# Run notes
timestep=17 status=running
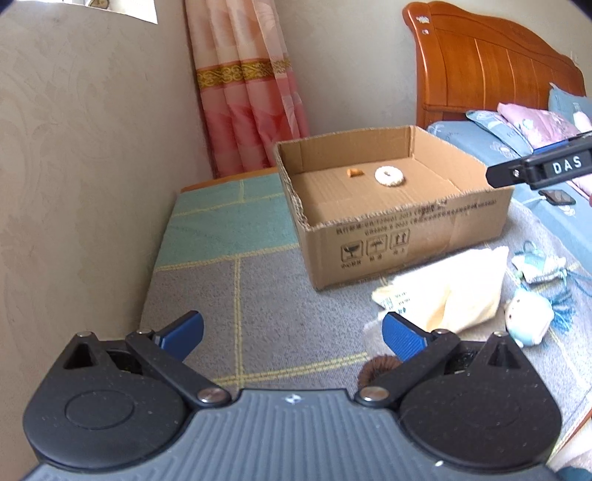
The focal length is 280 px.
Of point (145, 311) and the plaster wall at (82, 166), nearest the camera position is the plaster wall at (82, 166).
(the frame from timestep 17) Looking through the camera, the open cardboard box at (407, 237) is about 24 cm away.
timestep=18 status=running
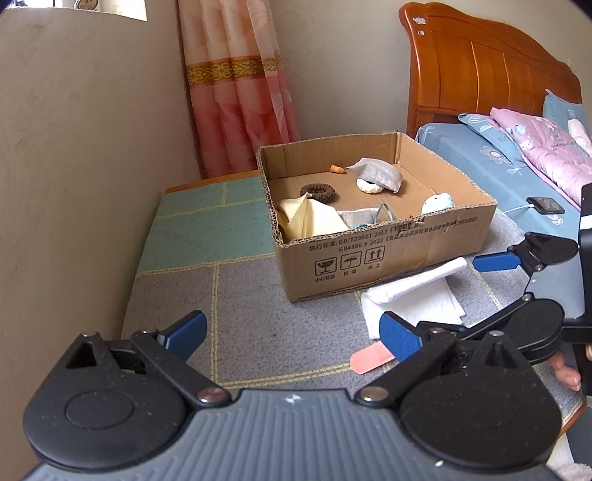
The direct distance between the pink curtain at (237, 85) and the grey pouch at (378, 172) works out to 57 cm.
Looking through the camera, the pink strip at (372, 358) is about 22 cm away.
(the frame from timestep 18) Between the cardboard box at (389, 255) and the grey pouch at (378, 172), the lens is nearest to the cardboard box.
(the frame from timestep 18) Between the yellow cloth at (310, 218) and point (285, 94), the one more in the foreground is the yellow cloth at (310, 218).
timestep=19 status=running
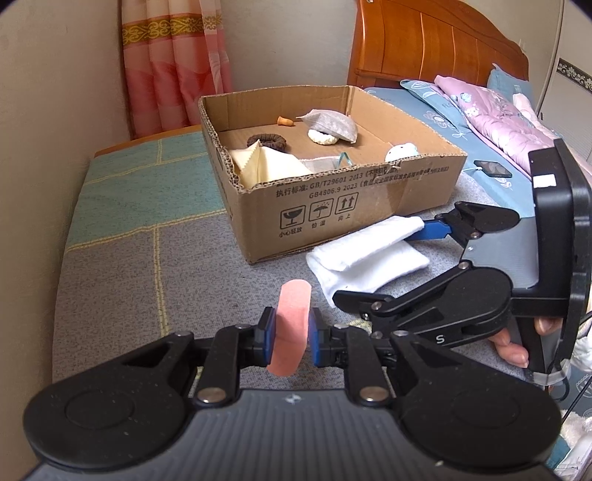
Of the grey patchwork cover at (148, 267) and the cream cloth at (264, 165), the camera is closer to the grey patchwork cover.
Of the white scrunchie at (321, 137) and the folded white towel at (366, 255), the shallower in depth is the folded white towel.
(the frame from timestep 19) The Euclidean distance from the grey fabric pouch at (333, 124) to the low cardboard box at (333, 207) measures 18 cm.
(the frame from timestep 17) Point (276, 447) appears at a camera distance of 4 cm.
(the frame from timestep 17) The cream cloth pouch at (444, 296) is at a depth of 18 cm.
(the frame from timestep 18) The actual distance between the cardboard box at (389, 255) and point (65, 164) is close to 34 cm.
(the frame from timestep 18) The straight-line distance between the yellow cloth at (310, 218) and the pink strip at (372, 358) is 17 cm.
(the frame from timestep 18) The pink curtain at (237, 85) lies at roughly 70 cm from the camera.
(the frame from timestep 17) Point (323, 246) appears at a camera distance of 23 cm.
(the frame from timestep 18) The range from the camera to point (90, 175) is 25 cm.
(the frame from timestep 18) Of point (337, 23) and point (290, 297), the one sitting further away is point (337, 23).
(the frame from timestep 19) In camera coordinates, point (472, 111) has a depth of 81 cm.
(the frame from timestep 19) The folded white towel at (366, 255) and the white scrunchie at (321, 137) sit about 20 cm from each other.
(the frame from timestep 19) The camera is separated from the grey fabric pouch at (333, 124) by 33 cm.
